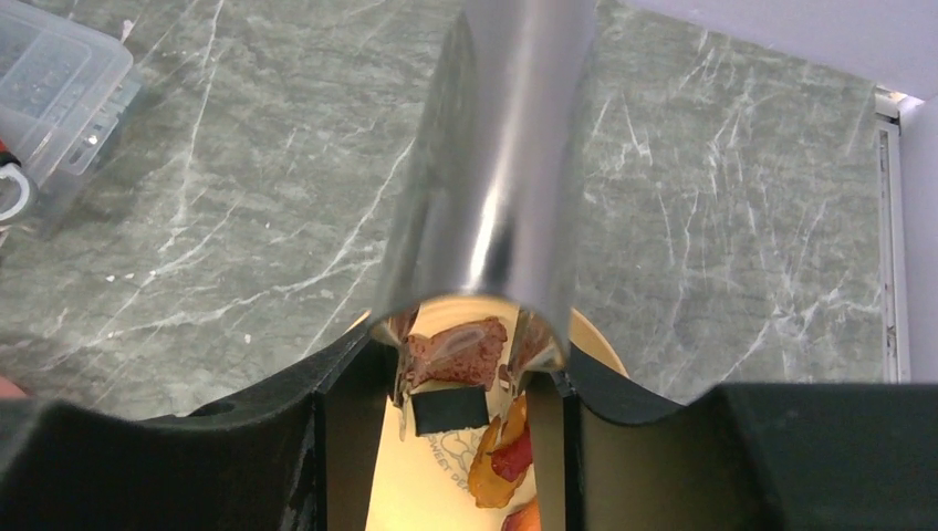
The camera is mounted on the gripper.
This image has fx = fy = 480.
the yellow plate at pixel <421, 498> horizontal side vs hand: left
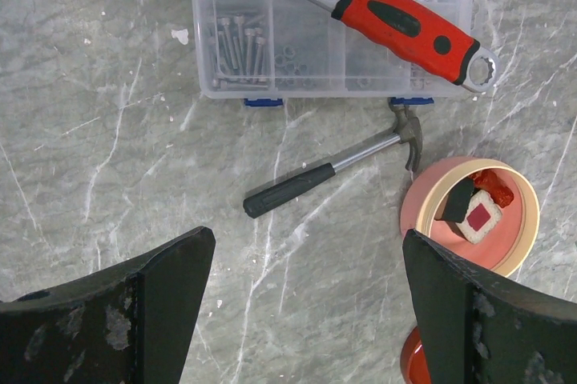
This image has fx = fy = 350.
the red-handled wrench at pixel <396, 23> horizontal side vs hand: right
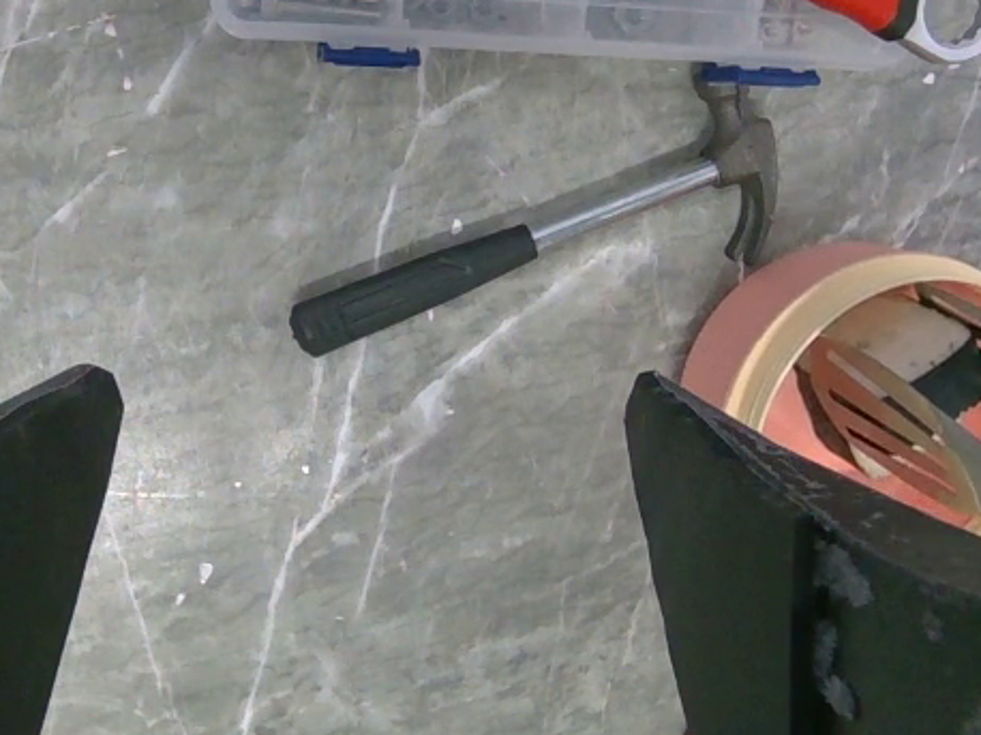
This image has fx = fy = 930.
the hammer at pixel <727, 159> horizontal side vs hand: right
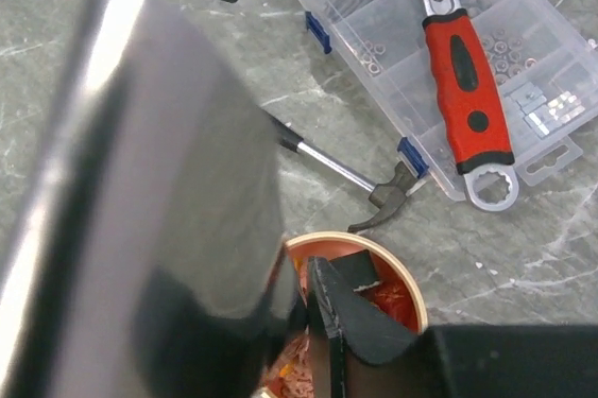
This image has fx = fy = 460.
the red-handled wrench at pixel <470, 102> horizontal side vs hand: right
